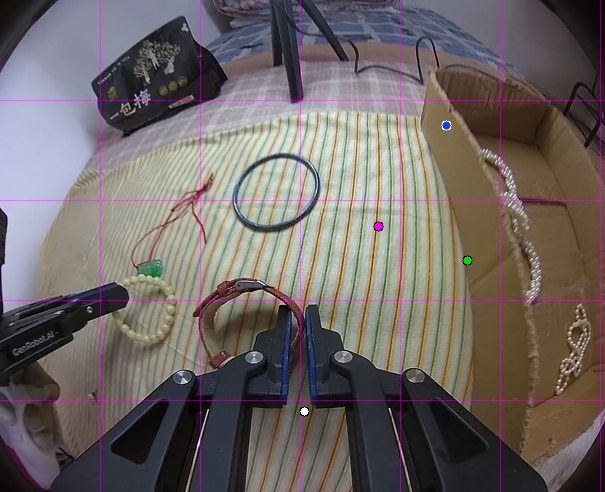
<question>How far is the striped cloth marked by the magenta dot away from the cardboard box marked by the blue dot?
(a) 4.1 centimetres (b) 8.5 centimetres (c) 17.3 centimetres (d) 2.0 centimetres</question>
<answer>b</answer>
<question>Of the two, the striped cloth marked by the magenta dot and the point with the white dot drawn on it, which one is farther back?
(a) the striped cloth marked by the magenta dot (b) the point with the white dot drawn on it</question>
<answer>a</answer>
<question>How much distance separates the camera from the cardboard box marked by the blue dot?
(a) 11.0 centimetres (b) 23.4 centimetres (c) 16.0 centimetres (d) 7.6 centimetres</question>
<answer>a</answer>
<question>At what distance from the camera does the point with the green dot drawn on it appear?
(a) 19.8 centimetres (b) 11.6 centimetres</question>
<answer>b</answer>
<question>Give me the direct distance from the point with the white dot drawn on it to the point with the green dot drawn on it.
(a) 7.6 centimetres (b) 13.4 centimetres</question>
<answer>b</answer>
